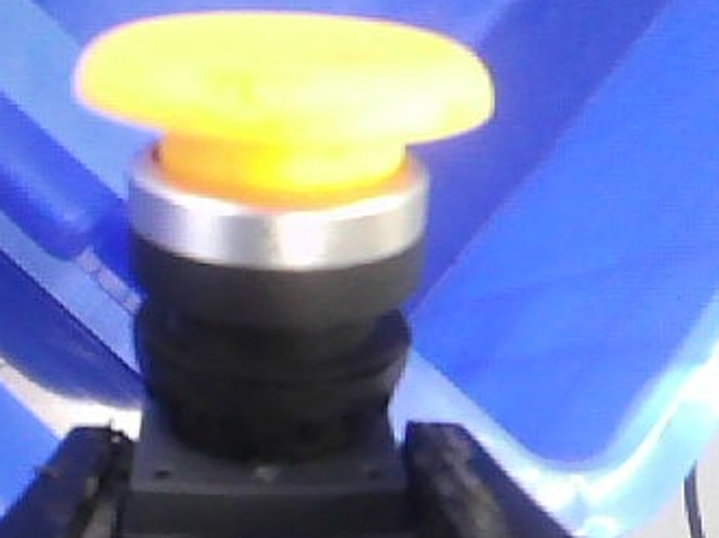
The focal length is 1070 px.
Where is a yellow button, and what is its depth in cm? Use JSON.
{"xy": [275, 107], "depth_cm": 9.2}
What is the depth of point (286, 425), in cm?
10.3
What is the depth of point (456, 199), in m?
0.395
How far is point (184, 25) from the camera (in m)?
0.109
